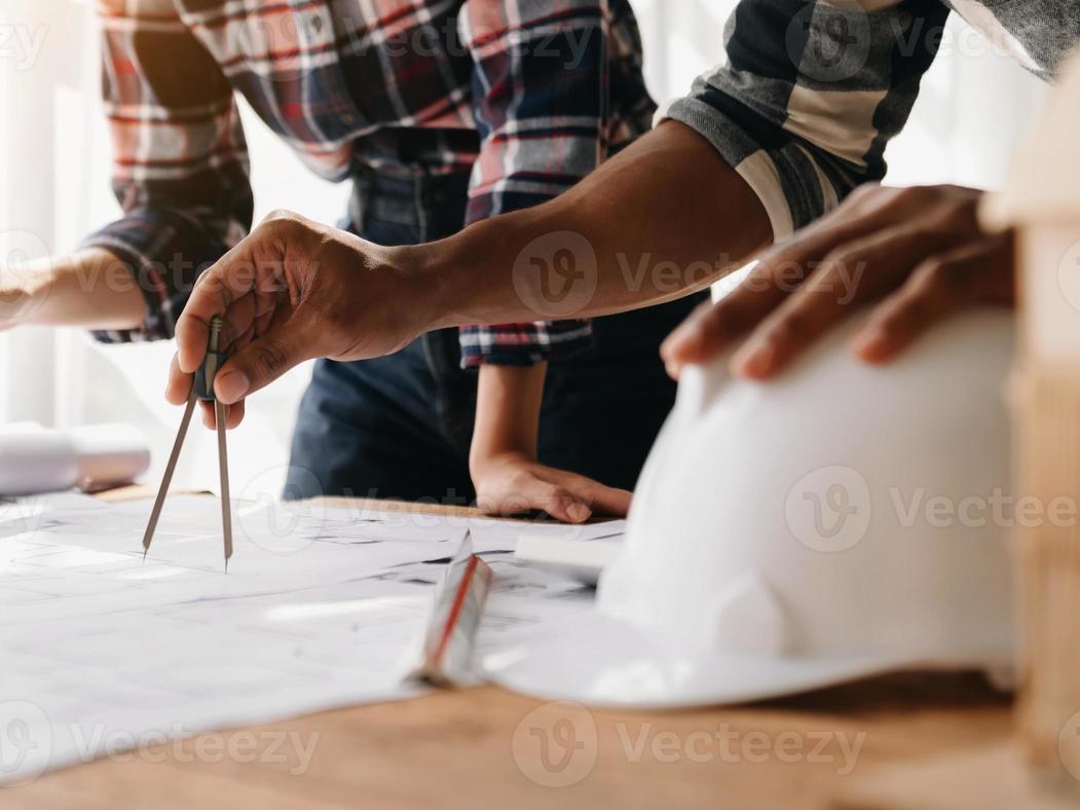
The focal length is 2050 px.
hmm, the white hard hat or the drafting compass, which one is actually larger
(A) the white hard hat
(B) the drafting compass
(A)
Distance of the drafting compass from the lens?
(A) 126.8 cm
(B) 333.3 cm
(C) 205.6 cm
(A)
